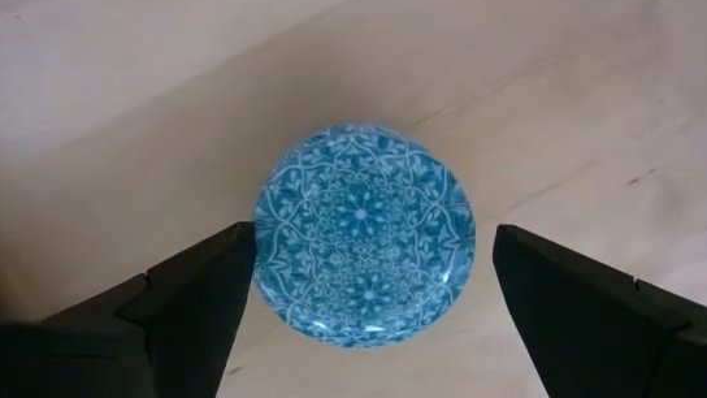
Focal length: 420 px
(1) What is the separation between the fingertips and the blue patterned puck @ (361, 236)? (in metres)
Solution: 0.005
